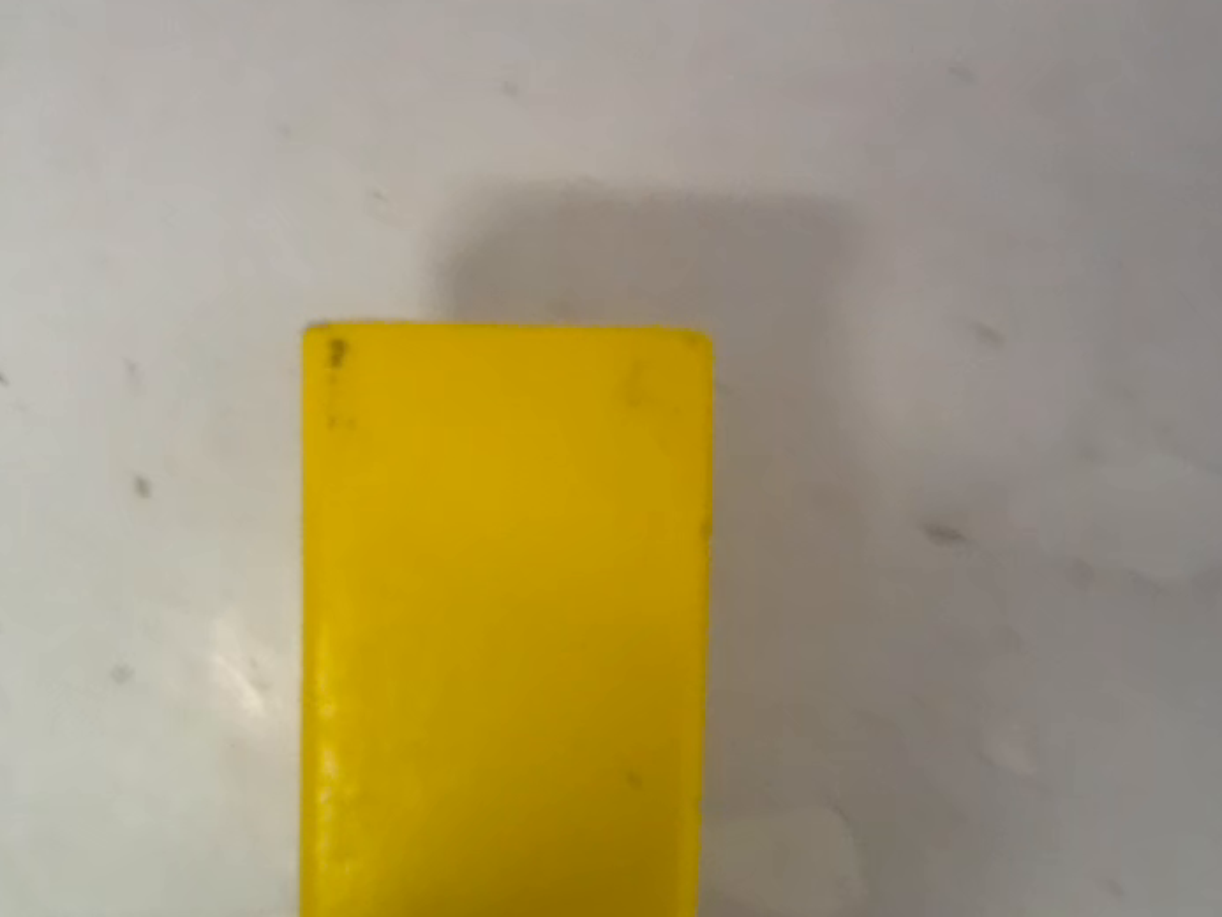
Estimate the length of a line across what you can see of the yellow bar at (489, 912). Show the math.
Real span ≈ 2.8 cm
Edge pixels: (302, 911), (693, 914)
Span in pixels = √((693 − 302)² + (914 − 911)²) = 391 px
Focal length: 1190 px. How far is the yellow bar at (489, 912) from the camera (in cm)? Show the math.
Distance = focal length × real span ÷ span in pixels = 1190 × 2.8 ÷ 391 = 8.5 cm
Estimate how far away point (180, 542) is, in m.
0.117
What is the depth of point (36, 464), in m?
0.119
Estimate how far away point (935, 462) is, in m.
0.104
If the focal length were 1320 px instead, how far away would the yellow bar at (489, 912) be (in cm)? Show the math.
Distance = focal length × real span ÷ span in pixels = 1320 × 2.8 ÷ 391 = 9.5 cm
